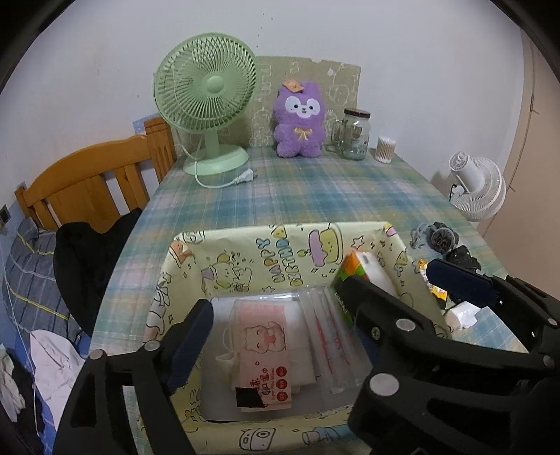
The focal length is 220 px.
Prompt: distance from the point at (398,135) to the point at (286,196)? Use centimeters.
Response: 54.4 cm

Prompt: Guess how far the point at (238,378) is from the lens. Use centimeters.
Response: 14.1 cm

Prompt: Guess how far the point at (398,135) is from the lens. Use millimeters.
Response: 610 mm

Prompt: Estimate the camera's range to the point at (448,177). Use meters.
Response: 0.746 m

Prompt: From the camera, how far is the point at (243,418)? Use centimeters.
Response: 13.8 cm

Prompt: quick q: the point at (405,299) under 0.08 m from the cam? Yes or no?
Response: no

